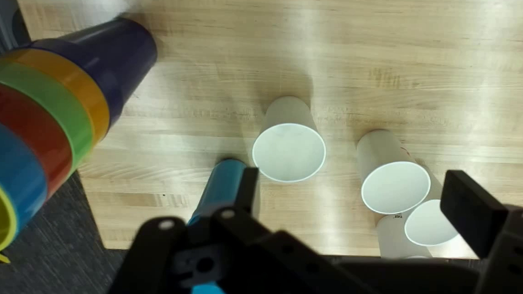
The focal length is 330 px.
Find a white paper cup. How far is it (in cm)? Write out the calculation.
Location: (289, 151)
Edge pixels: (261, 129), (325, 154)
Apparent size = sqrt((325 - 261)^2 + (154 - 129)^2) = 69 px
True size ≈ 7.3 cm
Depth = focal length * true size / apparent size = 330 * 7.3 / 69 = 34.9 cm
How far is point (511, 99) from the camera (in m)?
0.42
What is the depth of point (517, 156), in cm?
46.9
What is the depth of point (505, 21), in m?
0.37
